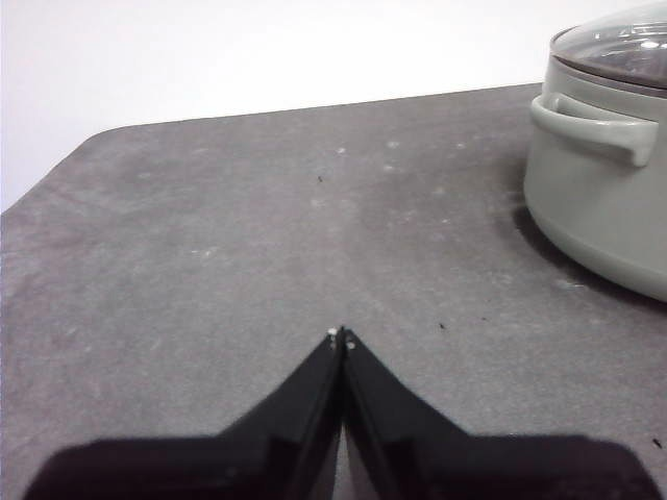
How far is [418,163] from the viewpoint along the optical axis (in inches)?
21.01

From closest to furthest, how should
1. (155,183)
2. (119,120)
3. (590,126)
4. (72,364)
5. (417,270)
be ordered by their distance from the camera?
1. (590,126)
2. (72,364)
3. (417,270)
4. (155,183)
5. (119,120)

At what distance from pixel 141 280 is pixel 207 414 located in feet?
0.526

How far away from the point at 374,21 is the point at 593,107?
1.707 ft

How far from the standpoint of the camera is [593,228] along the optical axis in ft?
0.971

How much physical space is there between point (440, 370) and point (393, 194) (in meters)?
0.233

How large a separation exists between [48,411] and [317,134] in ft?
1.531

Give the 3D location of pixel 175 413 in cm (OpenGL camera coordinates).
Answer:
(-9.3, -9.2, -26.7)

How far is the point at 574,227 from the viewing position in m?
0.309

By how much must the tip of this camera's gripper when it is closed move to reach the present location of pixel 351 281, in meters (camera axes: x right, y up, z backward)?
(0.008, 0.003, -0.222)

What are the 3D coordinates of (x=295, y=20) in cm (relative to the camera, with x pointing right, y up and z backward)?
(-6.8, 34.0, -70.1)

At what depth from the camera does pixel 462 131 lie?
1.975 feet

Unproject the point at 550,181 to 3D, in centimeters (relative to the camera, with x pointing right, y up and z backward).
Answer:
(14.2, 4.7, -32.2)

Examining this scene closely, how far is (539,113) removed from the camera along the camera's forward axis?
0.270 m

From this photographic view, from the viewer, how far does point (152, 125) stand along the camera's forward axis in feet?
2.466

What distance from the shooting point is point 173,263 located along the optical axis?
39.9 cm

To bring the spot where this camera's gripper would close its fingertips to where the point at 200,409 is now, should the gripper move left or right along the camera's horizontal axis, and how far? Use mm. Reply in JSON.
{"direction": "left", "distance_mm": 79}

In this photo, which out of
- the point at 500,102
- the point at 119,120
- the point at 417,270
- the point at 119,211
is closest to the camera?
the point at 417,270

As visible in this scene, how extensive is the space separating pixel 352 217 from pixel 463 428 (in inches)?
9.35

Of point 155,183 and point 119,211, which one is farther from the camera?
point 155,183

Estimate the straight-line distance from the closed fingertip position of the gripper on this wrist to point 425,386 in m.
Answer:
0.151

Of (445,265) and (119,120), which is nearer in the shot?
(445,265)

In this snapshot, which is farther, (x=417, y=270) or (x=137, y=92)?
(x=137, y=92)

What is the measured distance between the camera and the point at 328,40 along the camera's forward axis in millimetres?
719

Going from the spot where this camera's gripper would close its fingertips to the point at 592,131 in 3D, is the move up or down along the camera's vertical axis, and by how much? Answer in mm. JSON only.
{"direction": "up", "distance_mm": 89}

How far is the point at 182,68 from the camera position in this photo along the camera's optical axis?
72.0 centimetres

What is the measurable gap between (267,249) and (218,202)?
0.119m
